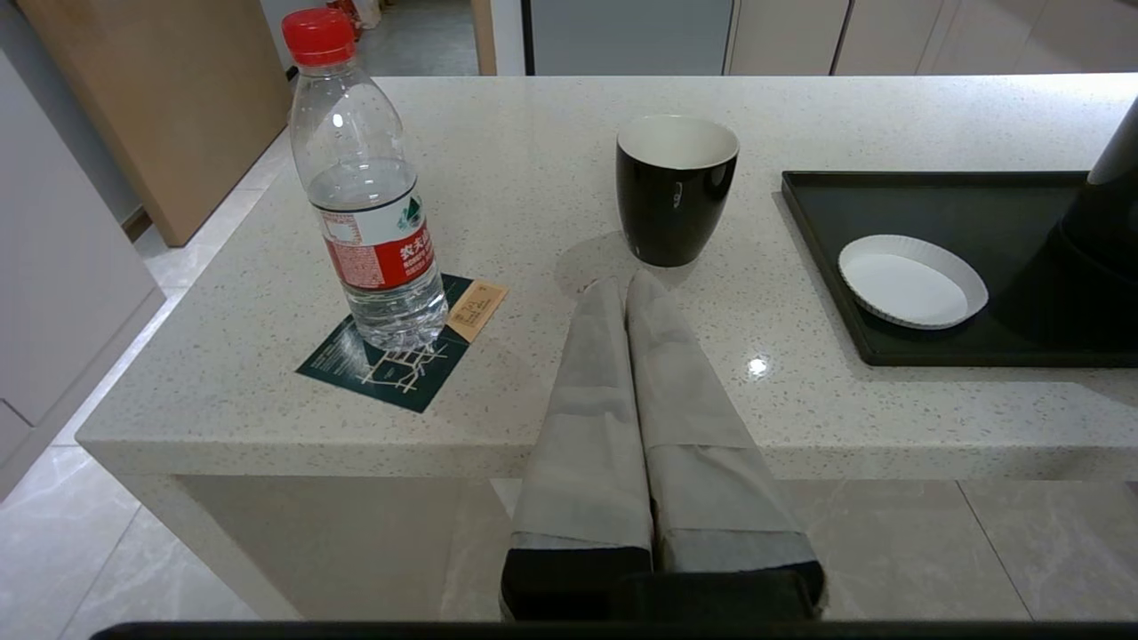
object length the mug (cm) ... 12.1
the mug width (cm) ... 8.1
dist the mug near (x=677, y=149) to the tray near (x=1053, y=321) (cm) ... 30.3
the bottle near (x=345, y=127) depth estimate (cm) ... 29.8
